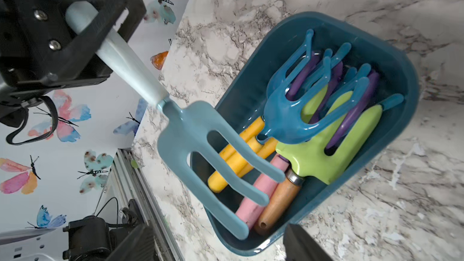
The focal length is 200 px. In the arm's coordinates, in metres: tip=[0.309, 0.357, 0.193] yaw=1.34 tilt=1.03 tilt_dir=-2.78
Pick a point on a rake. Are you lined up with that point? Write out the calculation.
Rake: at (203, 145)
Where the gripper would land if lowered straight down: (325, 216)
Offset right in the picture: about -0.035 m
Offset up in the picture: about 0.052 m
Picture right, in the arm's axes = (cos(yaw), sin(yaw)) = (cos(1.34), sin(1.34)) = (0.229, 0.973)
Picture up, in the arm's axes = (-sin(yaw), cos(yaw)) = (-0.973, 0.229)
Move = offset right * picture right + offset up * picture up = -0.035 * (0.229, 0.973) + 0.052 * (-0.973, 0.229) = (-0.059, -0.022) m
New position = tip + move = (0.309, 0.357) + (-0.059, -0.022) = (0.250, 0.335) m
Length of the move = sqrt((-0.059)^2 + (-0.022)^2) = 0.063 m
Lined up (within 0.02 m)? 0.063 >= 0.02, so no
